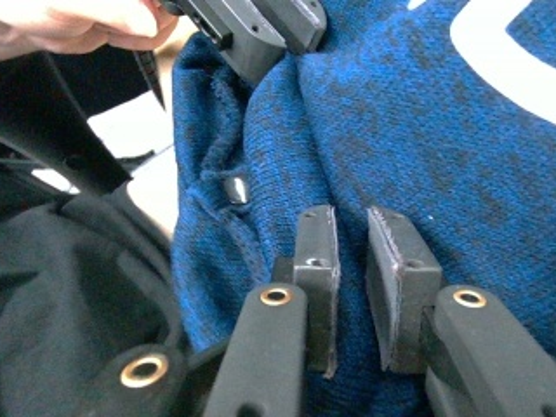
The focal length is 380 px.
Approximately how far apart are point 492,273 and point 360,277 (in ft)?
0.108

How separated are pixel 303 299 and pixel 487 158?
0.062 meters

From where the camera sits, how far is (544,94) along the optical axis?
9.0 centimetres

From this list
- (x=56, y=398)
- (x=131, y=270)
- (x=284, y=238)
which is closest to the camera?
(x=284, y=238)

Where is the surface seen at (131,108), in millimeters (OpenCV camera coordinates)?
(-529, -364, 1424)

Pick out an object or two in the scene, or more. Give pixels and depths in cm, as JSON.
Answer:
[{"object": "small snap button", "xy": [238, 188], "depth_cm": 16.0}, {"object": "knit", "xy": [509, 174], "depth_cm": 8.8}]

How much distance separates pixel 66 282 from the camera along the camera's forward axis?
0.818 ft

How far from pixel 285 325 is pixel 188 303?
74mm

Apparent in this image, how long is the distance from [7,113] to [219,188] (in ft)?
1.114

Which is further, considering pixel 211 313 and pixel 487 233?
pixel 211 313

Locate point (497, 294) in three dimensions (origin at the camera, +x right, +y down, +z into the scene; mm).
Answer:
(52, 20, 85)

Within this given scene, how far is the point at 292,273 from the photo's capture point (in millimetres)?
84

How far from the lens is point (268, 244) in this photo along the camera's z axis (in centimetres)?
11.6

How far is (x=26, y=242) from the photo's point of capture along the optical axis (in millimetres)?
288

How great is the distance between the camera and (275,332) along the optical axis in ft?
0.197

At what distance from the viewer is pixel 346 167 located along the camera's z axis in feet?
0.396

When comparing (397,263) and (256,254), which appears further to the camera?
(256,254)

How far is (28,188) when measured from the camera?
0.373 meters
